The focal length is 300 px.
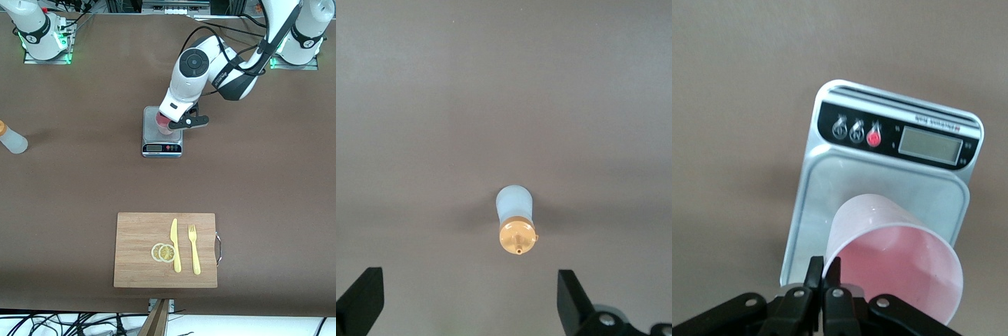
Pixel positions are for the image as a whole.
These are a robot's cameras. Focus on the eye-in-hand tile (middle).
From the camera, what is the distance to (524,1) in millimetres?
504

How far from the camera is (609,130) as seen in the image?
556 mm

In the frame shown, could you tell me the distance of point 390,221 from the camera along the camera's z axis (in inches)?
23.49

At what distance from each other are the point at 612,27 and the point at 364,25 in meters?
0.433

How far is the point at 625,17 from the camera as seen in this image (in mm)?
512

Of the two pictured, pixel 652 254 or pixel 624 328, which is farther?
pixel 652 254

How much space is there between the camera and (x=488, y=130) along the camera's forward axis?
0.554 m

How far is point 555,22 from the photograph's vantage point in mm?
512

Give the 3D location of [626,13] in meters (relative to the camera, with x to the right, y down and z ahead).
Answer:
(0.208, -0.264, 0.511)

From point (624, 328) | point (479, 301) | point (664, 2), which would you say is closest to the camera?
point (624, 328)

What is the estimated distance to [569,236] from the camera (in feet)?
1.987

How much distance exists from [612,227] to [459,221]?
305mm

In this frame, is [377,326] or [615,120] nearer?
[615,120]

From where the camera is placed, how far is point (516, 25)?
513mm

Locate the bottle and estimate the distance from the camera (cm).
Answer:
[515,217], 44.7 cm

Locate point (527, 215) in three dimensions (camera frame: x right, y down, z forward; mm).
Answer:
(35, 73, 464)

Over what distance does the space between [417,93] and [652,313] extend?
666mm

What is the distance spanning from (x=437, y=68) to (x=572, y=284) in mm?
482
